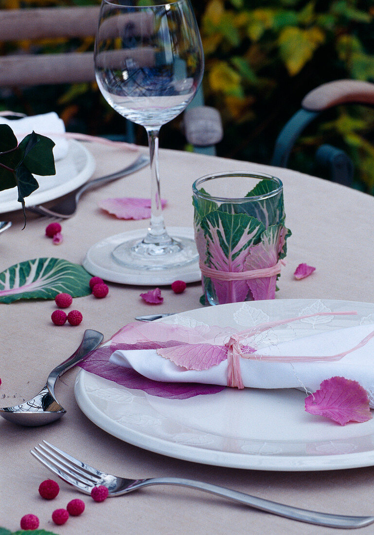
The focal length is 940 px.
- Size comparison between the raffia tie at pixel 241,273 and the wine glass stem at pixel 156,205, please. Which is bigger?
- the wine glass stem
- What width must the gripper clear to close on the wine glass stem at pixel 156,205 in centimetres?
- 0.9 centimetres
- Looking at the drinking glass at pixel 239,235, how wide is it in centimetres?
- 7.5 centimetres
- the depth at the pink cabbage leaf at pixel 138,380 in centimetres?
- 65.4 centimetres
- In three-dimensional space, how far apart are the pink cabbage leaf at pixel 138,380 and the drinking glass at pixel 239,235 in centimetres?
- 15.2 centimetres
- If you measured from the camera, would the wine glass stem at pixel 156,205 or the raffia tie at pixel 241,273 be closer?
- the raffia tie
